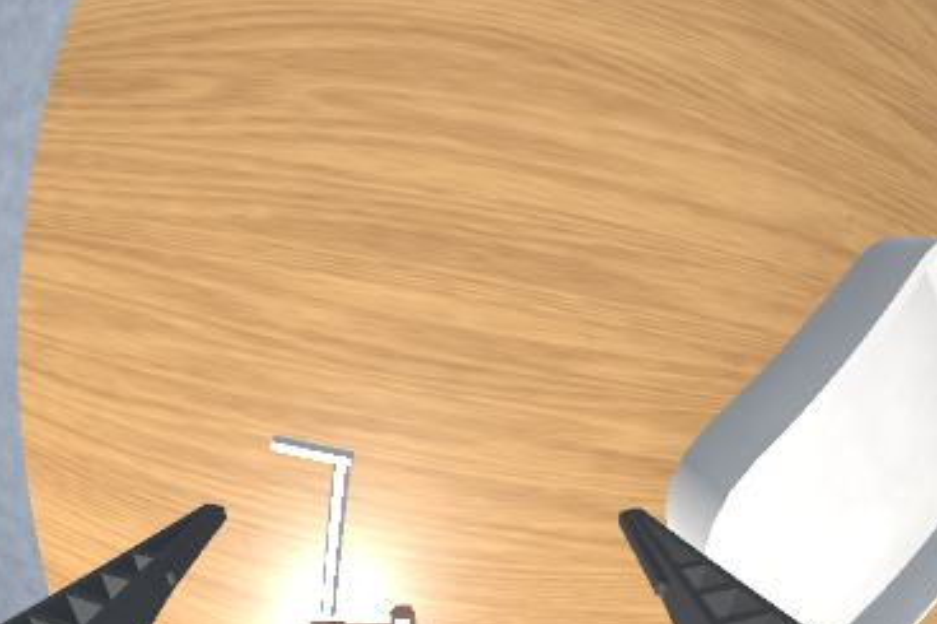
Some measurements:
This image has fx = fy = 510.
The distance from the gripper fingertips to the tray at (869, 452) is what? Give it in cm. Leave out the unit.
19

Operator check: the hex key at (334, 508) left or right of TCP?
left

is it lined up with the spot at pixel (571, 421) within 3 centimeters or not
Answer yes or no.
No.

